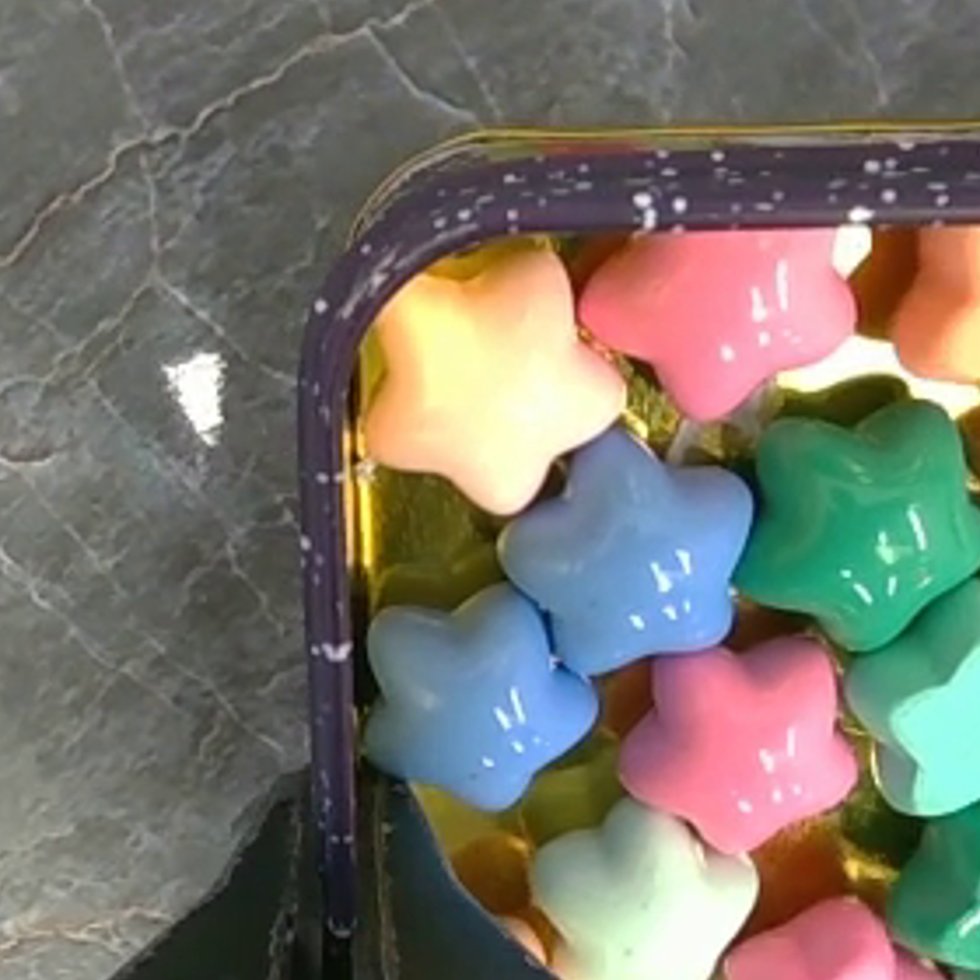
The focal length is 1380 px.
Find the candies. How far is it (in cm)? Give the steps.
Pixel: (866, 509)
Opposite edges: (845, 429), (878, 647)
Span in the image = sqrt((878 - 845)**2 + (647 - 429)**2) = 220 px
Physical span ~ 2.1 cm
Distance = focal length * physical span / span in the image = 1380 * 2.1 / 220 = 13.2 cm
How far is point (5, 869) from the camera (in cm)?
16.4
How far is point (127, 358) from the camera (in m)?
0.14
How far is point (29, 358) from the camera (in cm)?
13.9
